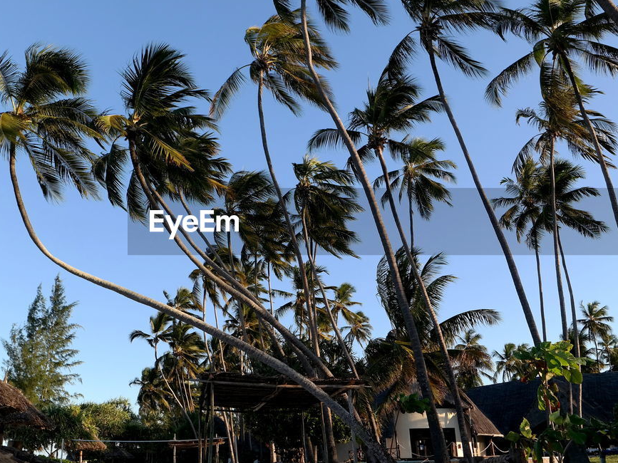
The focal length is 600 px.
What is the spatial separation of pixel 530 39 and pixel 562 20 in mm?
961

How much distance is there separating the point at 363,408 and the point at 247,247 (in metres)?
7.23

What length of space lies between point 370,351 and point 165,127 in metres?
10.6

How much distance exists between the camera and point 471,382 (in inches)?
1615

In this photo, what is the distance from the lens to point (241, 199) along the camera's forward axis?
2086 centimetres

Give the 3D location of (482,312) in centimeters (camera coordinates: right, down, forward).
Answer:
(564, 264, 2016)

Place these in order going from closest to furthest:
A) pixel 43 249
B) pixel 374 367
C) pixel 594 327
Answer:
pixel 43 249 → pixel 374 367 → pixel 594 327

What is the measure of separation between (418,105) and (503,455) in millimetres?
11074

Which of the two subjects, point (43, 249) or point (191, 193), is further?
point (191, 193)

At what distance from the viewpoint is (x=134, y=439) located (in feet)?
107

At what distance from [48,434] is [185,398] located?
7.19m

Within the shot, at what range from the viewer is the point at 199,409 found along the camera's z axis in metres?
11.4

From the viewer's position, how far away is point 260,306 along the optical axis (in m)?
12.3

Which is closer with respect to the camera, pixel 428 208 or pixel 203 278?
pixel 428 208

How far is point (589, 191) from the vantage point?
21.5 meters

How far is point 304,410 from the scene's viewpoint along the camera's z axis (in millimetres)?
16097

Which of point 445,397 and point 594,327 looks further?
point 594,327

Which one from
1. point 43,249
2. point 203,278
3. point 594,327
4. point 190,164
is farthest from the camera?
point 594,327

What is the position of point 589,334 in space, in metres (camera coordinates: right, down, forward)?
(18.87, 6.93, 42.07)

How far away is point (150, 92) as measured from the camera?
13384mm

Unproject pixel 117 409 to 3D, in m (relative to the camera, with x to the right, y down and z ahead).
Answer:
(-11.08, 10.30, 33.98)

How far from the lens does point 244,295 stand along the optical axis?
12.8 m

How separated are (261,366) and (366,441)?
10.7 metres
